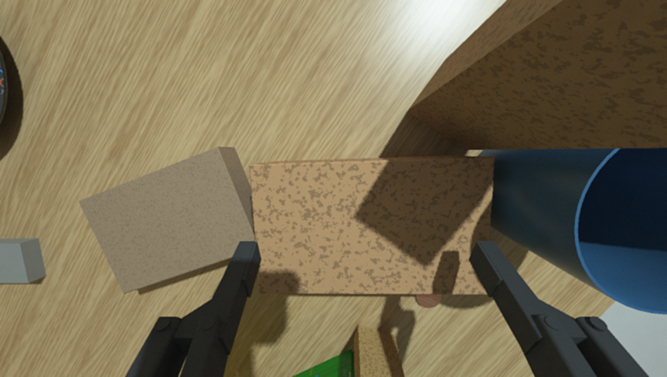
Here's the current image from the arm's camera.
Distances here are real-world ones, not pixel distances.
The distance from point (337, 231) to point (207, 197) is 4 in.
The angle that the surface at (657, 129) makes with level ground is 90°.
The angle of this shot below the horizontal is 81°.
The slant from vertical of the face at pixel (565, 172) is 0°.
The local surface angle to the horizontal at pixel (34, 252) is 90°.
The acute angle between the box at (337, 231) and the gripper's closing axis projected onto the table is 2°.
